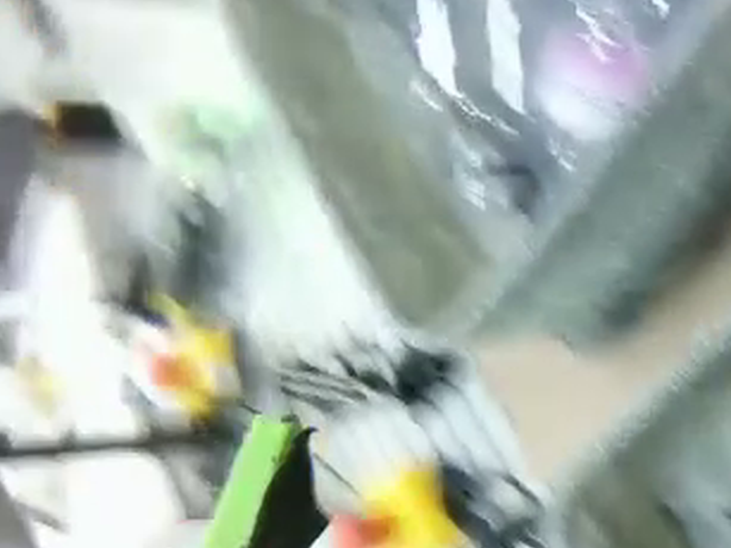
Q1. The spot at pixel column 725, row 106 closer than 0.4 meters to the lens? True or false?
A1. true

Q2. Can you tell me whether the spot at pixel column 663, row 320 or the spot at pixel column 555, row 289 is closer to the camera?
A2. I'd say the spot at pixel column 555, row 289.

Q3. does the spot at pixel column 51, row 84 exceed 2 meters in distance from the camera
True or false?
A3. false

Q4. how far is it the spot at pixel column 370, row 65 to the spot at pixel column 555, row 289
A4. ~0.222 meters

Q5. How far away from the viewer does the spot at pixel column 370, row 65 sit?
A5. Around 0.473 meters.

